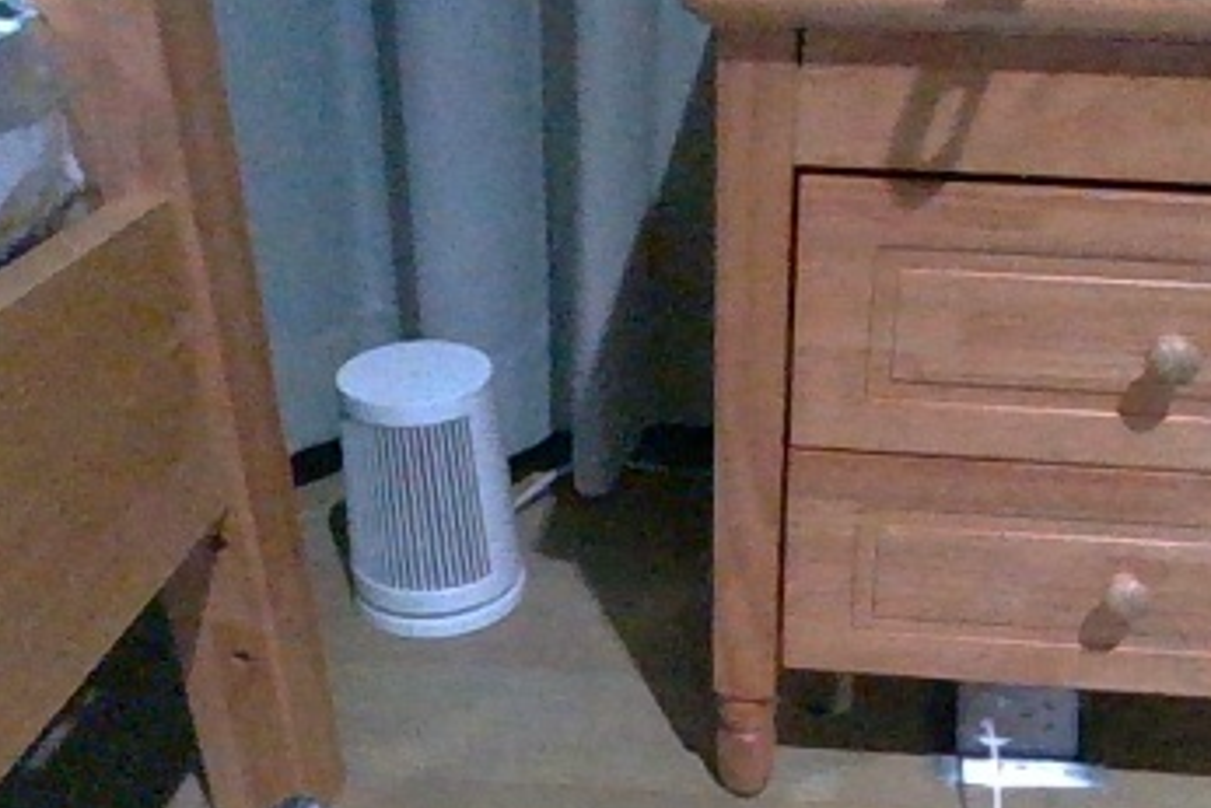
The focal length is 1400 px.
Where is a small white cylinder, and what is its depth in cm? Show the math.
Pixel: (435, 561)
Opposite edges: (400, 343), (448, 633)
Size in pixels = √((448 - 400)² + (633 - 343)²) = 294 px
True size ≈ 20.7 cm
Distance from the camera = focal length · true size / size in pixels = 1400 · 20.7 / 294 = 98.6 cm
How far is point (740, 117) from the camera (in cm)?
65.4
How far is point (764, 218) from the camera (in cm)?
67.8
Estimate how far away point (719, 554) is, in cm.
78.7
